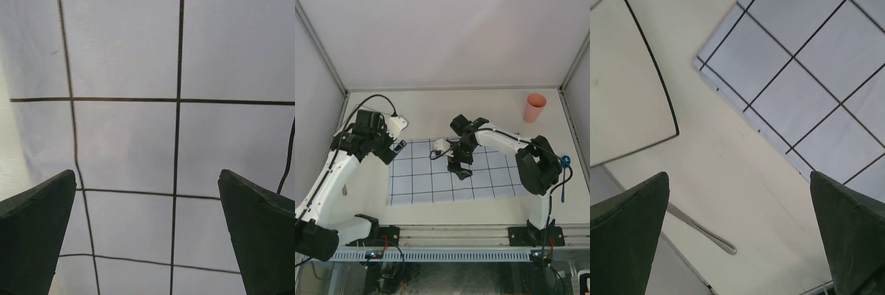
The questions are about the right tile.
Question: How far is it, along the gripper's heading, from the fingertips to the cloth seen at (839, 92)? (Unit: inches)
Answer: about 6.2 in

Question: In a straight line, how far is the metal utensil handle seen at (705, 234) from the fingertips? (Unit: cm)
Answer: about 30.1 cm

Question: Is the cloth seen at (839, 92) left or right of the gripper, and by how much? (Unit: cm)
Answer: 12.2 cm right

